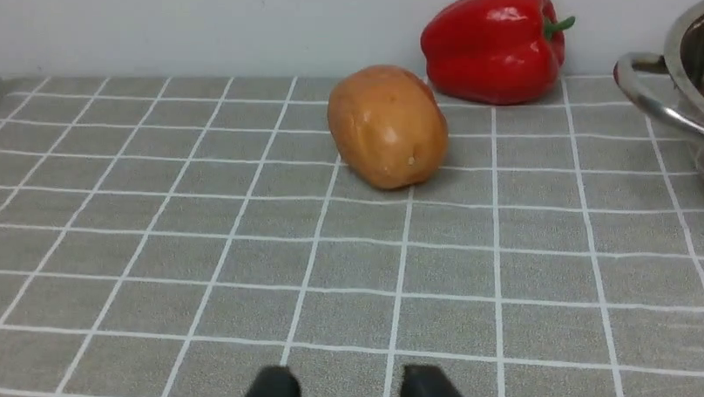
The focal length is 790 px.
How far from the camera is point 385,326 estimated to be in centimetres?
34.2

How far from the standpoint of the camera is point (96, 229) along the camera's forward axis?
0.41m

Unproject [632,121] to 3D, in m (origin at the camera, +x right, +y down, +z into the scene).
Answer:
(0.171, -0.047, 0.488)

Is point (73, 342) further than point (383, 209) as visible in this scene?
No

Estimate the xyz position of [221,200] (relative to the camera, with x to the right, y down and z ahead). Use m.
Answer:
(-0.072, 0.001, 0.430)

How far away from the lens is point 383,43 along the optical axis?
563 mm

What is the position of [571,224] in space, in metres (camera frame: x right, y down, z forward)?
(0.111, 0.013, 0.402)

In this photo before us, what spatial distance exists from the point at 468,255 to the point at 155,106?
0.837 feet

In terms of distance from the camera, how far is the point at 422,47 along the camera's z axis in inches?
21.02

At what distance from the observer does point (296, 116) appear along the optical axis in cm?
51.0

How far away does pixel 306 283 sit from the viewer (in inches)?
14.50

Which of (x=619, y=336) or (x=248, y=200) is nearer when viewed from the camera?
(x=619, y=336)

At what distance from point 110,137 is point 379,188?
18.0 cm

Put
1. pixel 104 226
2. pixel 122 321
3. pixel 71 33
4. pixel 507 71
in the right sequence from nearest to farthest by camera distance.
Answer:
pixel 122 321 < pixel 104 226 < pixel 507 71 < pixel 71 33

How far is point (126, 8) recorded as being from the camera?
22.03 inches

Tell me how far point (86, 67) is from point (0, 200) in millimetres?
181

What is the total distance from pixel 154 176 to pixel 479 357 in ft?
0.74

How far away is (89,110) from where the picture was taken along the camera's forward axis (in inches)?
20.73

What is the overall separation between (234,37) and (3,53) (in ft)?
0.58

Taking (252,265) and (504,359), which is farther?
(252,265)

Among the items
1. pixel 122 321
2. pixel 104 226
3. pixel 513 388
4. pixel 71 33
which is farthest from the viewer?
pixel 71 33

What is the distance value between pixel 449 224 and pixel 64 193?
0.706ft

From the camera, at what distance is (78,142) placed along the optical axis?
48.8 cm
